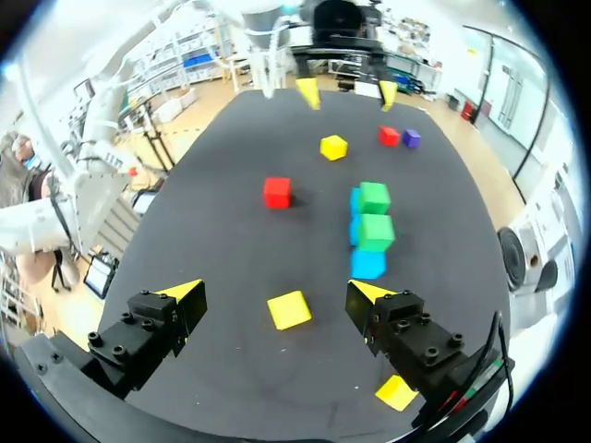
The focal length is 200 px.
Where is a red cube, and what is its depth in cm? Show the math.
Location: (278, 186)
Opposite edges: (277, 177), (277, 209)
Span in pixels = 209 - 177 = 32 px
True span ≈ 4.3 cm
Depth = focal length * true span / span in pixels = 200 * 4.3 / 32 = 26.9 cm
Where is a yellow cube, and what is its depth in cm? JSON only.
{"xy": [288, 308], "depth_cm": 16.3}
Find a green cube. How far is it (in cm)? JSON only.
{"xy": [374, 193], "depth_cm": 20.3}
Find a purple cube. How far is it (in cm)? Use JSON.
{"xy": [411, 137], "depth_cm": 33.3}
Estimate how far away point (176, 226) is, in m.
0.263
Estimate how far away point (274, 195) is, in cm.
25.1
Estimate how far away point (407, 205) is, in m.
0.263
